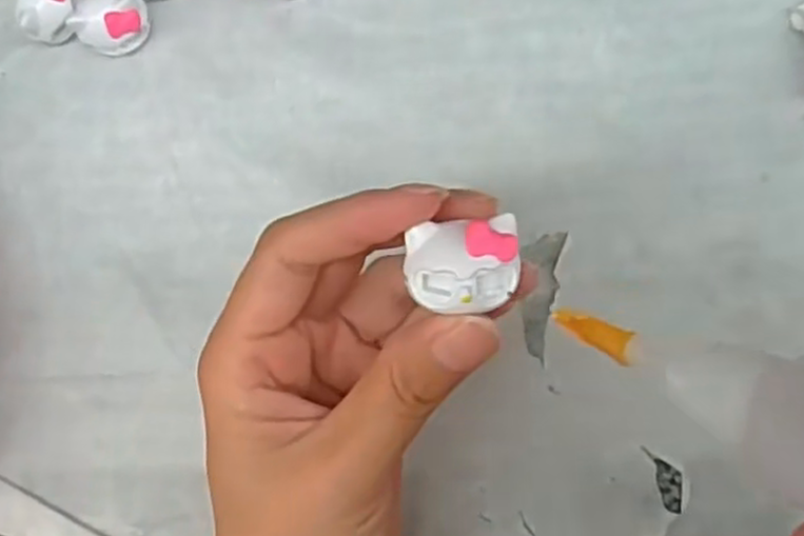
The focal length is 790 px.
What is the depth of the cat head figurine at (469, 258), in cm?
17.2
